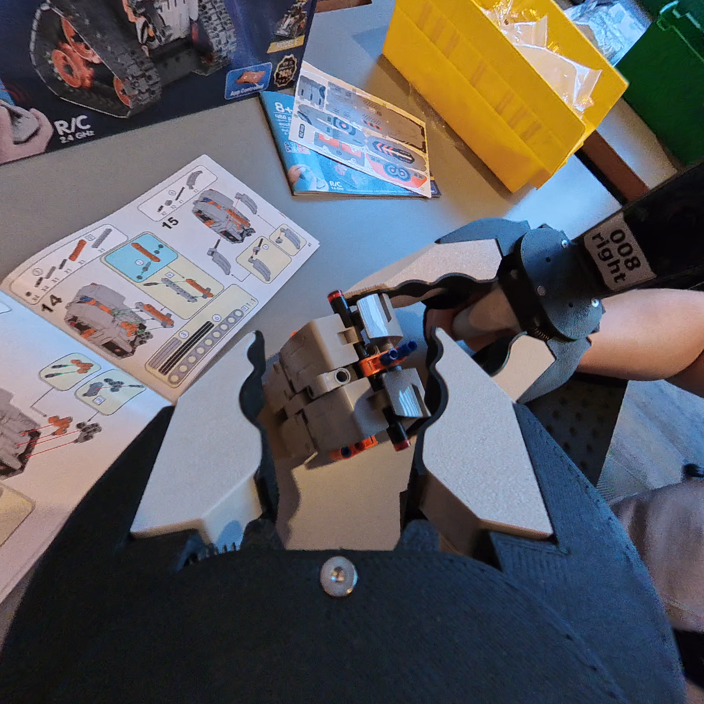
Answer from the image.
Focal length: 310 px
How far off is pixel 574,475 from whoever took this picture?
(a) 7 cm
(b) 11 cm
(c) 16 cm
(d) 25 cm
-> a
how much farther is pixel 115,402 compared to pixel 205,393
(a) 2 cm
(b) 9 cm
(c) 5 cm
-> b
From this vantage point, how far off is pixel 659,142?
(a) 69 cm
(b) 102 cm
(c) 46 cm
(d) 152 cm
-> a
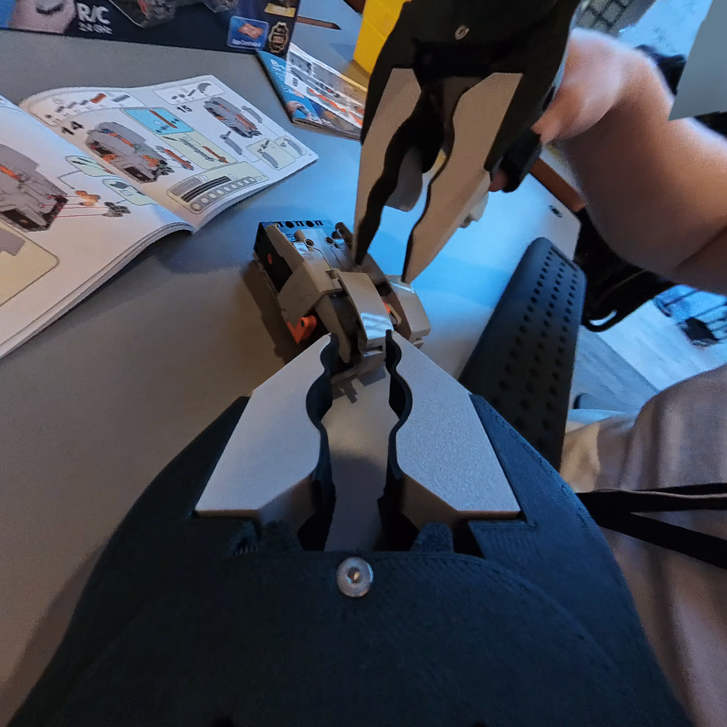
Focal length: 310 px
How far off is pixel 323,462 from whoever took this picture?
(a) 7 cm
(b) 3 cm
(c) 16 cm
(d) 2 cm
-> a
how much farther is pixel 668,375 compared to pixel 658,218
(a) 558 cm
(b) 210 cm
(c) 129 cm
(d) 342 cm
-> b
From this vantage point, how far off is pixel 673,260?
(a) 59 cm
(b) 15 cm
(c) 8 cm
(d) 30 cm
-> d
